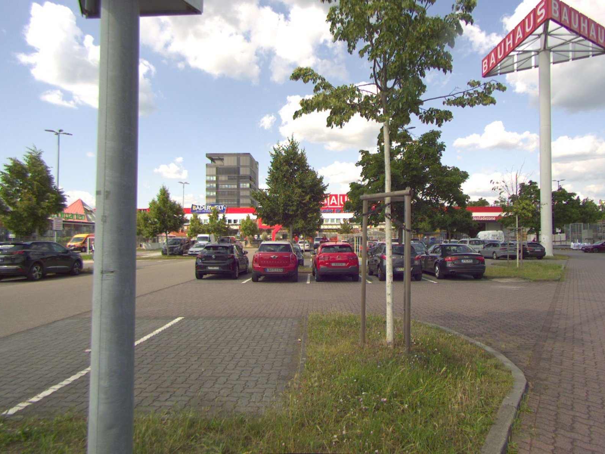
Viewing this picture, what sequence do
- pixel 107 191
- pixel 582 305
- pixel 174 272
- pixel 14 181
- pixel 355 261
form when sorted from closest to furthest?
pixel 107 191
pixel 582 305
pixel 355 261
pixel 174 272
pixel 14 181

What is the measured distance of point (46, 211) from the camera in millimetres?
19071

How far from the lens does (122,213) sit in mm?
2075

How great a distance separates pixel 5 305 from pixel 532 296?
1288cm

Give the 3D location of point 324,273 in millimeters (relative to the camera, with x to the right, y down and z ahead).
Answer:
(902, 1784, 14783)

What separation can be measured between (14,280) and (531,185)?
4075 centimetres

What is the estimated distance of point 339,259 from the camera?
1403 cm

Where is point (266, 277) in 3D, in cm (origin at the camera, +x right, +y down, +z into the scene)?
(-150, 203, 1575)

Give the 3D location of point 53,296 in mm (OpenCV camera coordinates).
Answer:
(-6730, 1790, 10176)

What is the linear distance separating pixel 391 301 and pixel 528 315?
118 inches

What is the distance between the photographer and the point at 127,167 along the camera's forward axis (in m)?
2.12

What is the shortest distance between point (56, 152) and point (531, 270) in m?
42.2

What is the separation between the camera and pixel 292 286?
12863mm

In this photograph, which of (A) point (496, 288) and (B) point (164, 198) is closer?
(A) point (496, 288)

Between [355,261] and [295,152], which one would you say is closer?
[355,261]

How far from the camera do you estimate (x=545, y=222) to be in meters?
34.2

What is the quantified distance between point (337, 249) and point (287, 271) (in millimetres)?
2038

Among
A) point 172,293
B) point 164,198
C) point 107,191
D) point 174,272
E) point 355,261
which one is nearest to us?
point 107,191

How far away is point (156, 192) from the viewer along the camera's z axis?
37.9 meters

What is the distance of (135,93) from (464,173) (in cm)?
1907

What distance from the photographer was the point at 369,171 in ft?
60.4

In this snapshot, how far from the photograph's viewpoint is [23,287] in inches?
478

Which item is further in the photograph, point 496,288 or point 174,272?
point 174,272
